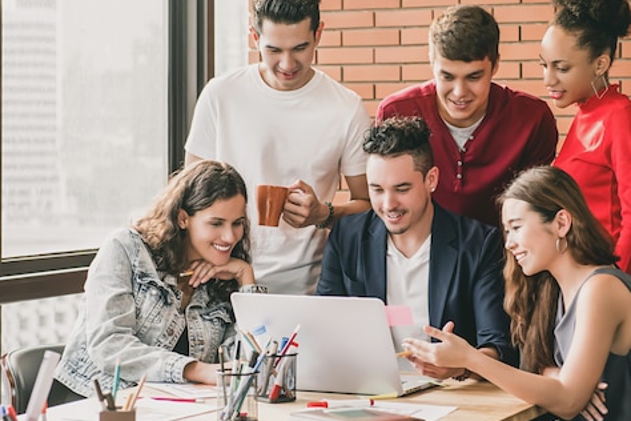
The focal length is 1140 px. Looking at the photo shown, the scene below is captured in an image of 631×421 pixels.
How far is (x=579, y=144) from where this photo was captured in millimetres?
3528

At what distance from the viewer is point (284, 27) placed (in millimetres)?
3392

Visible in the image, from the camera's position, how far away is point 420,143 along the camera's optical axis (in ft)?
10.5

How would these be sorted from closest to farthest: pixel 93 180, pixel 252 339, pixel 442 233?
pixel 252 339 < pixel 442 233 < pixel 93 180

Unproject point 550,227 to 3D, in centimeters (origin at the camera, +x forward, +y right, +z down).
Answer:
(290, 59, 4)

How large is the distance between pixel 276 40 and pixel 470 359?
121 centimetres

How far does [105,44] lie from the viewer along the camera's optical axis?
479cm

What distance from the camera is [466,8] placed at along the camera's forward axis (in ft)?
11.1

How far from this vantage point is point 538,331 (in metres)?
2.96

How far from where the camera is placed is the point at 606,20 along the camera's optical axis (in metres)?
3.42

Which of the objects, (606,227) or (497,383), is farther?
(606,227)

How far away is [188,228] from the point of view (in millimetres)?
3224

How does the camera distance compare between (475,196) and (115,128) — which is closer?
(475,196)

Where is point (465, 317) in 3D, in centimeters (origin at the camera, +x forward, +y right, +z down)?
(317, 41, 30)

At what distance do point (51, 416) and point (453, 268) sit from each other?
118 centimetres

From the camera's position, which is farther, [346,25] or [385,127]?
[346,25]

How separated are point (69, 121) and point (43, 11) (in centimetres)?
46

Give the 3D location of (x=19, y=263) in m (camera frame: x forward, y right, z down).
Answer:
(4.16, -1.09, 0.19)

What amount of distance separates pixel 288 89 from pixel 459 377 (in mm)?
1102

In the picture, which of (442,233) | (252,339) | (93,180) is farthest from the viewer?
(93,180)

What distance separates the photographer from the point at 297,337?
282 centimetres

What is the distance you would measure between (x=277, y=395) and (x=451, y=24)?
124 centimetres

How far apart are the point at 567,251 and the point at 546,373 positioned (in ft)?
1.04
